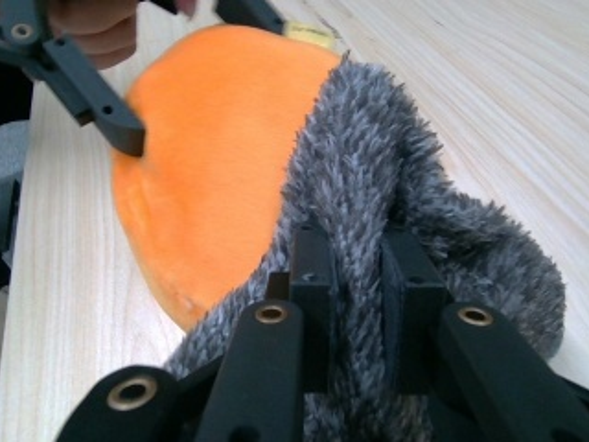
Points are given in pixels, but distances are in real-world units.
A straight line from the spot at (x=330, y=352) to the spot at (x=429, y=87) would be 0.256 m long.
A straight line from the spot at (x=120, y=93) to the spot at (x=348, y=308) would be 0.326 m long.
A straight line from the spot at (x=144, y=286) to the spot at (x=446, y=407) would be 0.182 m long.
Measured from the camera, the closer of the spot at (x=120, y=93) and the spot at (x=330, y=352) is the spot at (x=330, y=352).
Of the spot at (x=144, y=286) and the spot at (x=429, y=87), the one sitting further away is the spot at (x=429, y=87).
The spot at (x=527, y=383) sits 0.051 m from the camera.
